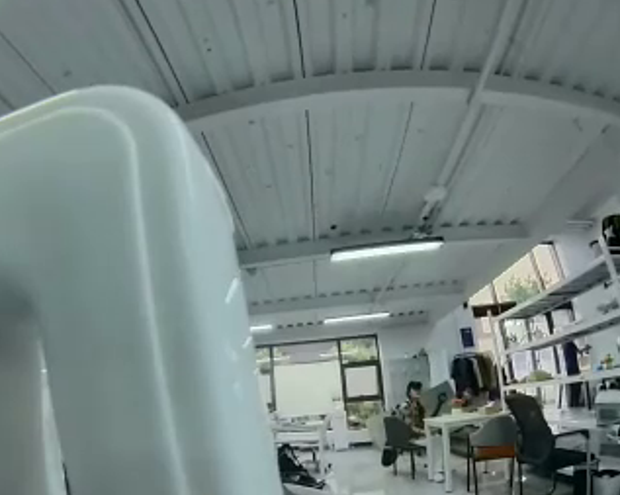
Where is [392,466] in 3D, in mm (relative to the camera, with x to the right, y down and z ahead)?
(1357, 3041, 3531)

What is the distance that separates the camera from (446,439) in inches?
102.34

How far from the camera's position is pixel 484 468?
2879 mm

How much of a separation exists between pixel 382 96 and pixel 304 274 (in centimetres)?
289.1

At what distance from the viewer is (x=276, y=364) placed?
531.3 centimetres

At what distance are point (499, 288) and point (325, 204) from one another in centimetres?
464.7

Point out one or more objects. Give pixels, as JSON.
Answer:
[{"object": "kettle handle", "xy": [112, 353]}]

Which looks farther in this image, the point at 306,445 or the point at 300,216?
the point at 306,445

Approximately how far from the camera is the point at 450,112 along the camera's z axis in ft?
7.287

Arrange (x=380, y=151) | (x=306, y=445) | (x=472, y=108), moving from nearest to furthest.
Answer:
(x=472, y=108), (x=380, y=151), (x=306, y=445)

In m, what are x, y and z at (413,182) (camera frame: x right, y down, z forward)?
(0.972, -0.625, 2.903)

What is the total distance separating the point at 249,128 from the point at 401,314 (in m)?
4.636

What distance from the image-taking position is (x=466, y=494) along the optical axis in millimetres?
2203

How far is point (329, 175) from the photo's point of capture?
269.8cm

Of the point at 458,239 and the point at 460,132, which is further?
the point at 458,239

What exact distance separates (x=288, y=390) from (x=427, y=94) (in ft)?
16.280

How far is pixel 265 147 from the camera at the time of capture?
7.638 feet

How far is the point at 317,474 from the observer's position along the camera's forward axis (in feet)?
11.335
